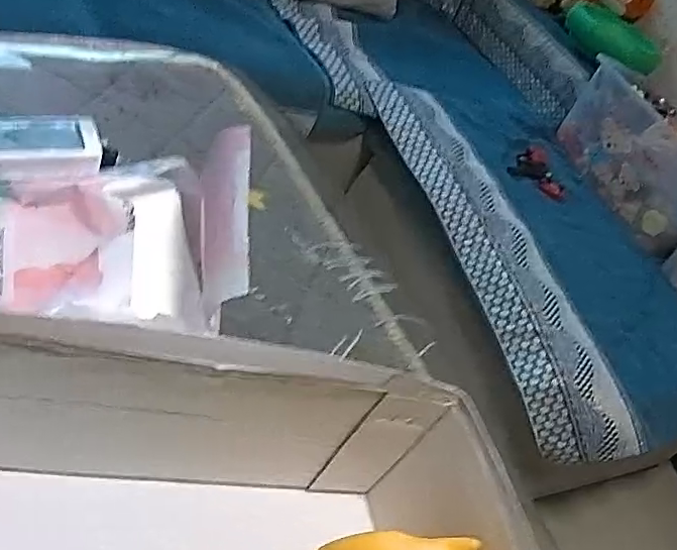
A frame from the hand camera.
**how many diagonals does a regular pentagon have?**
A regular pentagon has five diagonals.

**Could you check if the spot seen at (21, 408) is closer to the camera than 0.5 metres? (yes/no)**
Yes.

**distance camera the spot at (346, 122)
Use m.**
1.46 metres.

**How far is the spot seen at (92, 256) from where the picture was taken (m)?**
0.26 metres.

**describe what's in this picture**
An open box with something yellow at its bottom edge sits in front of a glass-topped table with pink and white packaging on it, next to seating covered in blue cloth with patterned borders and a clear bin of toys.

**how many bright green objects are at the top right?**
There is one bright green object there.

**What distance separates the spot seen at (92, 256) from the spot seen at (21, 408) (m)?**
0.06 metres.

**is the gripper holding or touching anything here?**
Nothing that can be seen.

